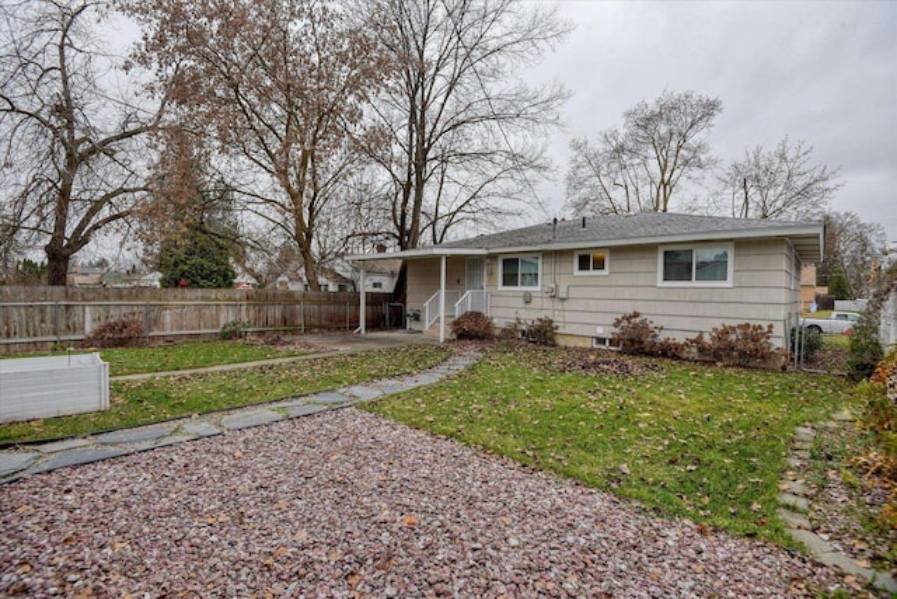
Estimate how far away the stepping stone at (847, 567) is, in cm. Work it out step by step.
Edge pixels: (814, 554), (872, 578)
True size ≈ 37.9 cm
Size in pixels = √((872 - 814)² + (578 - 554)²) = 63 px
Focal length ≈ 440 px
Distance = focal length × true size / size in pixels = 440 × 37.9 / 63 = 264.7 cm
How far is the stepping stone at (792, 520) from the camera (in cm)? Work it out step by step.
Edge pixels: (778, 514), (810, 526)
True size ≈ 24.5 cm
Size in pixels = √((810 - 778)² + (526 - 514)²) = 34 px
Distance = focal length × true size / size in pixels = 440 × 24.5 / 34 = 317.1 cm
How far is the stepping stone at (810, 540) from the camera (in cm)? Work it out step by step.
Edge pixels: (792, 528), (825, 553)
True size ≈ 26.7 cm
Size in pixels = √((825 - 792)² + (553 - 528)²) = 41 px
Distance = focal length × true size / size in pixels = 440 × 26.7 / 41 = 286.5 cm
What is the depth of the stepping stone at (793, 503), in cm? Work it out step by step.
Edge pixels: (777, 497), (808, 507)
True size ≈ 25.2 cm
Size in pixels = √((808 - 777)² + (507 - 497)²) = 33 px
Distance = focal length × true size / size in pixels = 440 × 25.2 / 33 = 336.0 cm
